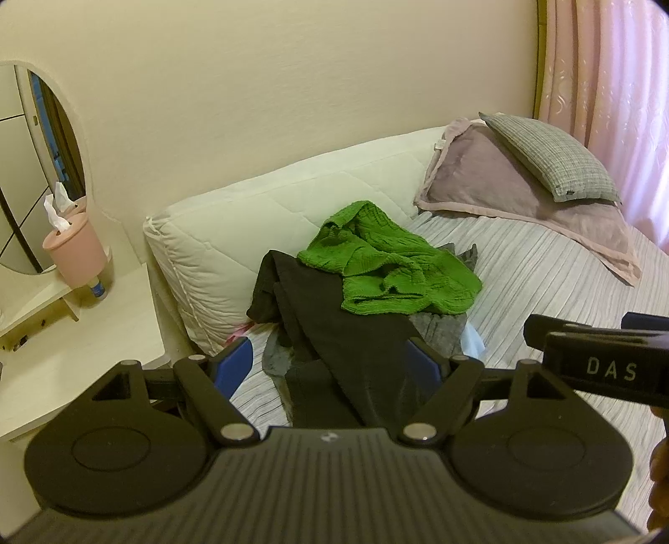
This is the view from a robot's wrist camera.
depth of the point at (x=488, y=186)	75.5 cm.
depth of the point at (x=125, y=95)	48.5 cm.
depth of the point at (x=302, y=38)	61.5 cm.
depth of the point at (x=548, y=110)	122.3 cm.
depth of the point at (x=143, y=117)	53.7 cm.
